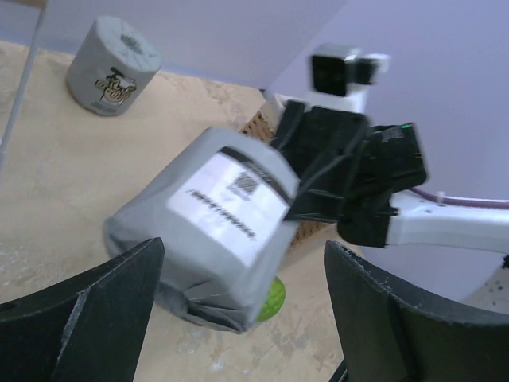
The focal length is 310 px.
Which direction, left or right, should a viewer glance to move from the green fruit at x=276, y=294 over to the grey roll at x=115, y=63 in this picture?
Left.
Project the centers of the green fruit at x=276, y=294 and the grey roll onto the image's horizontal axis. Which end of the resulting interval, right or left, comes from the green fruit at x=276, y=294?
Right.
